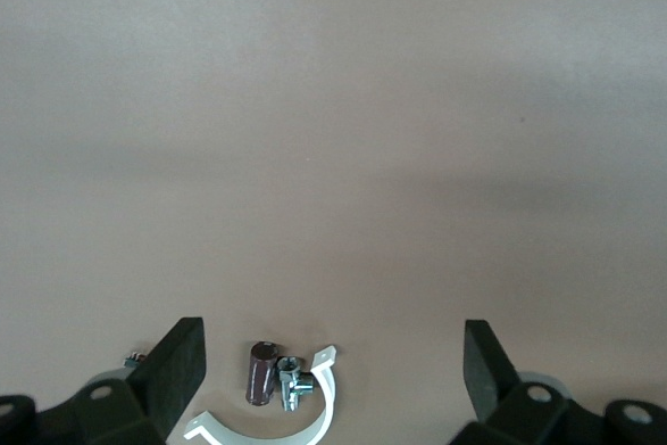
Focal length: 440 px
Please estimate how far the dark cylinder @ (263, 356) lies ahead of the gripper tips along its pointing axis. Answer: 11.2 inches
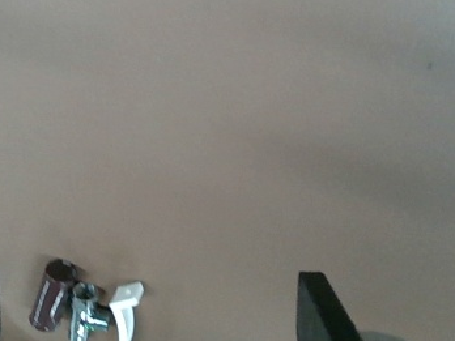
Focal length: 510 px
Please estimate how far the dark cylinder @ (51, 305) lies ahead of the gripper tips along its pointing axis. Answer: 10.9 inches
